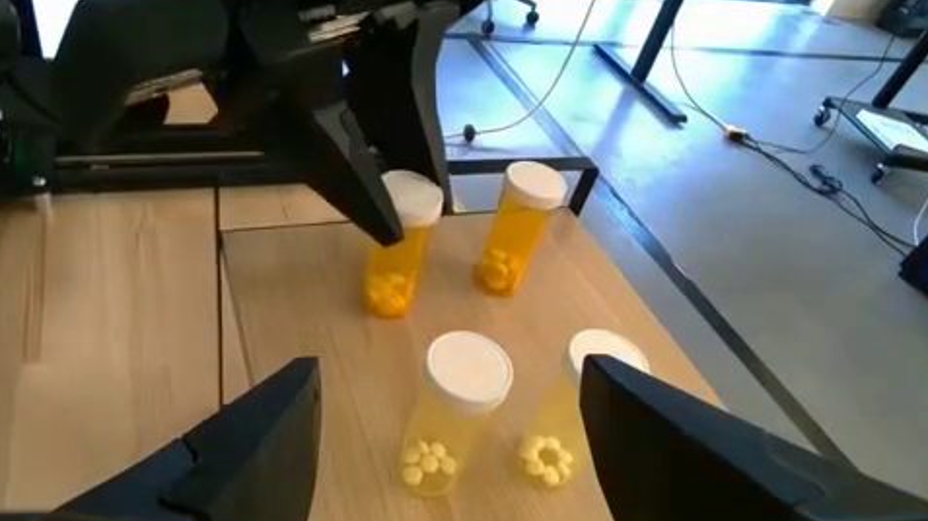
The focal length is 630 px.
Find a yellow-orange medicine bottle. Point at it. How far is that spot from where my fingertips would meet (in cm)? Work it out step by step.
Where the fingertips would meet: pixel (463, 380), depth ≈ 10.9 cm
Yellow-orange medicine bottle: pixel (469, 370), depth ≈ 18.3 cm
Ahead = object depth − fingertip depth = 18.3 − 10.9 = 7.4 cm
Right of the fingertips ≈ 0.9 cm
Down from the fingertips ≈ 1.0 cm
Distance = √(ahead² + right² + down²) = √(7.4² + 0.9² + 1.0²) = 7.5 cm
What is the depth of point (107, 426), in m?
0.371
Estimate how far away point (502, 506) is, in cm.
22.5
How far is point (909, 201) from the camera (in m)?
2.695
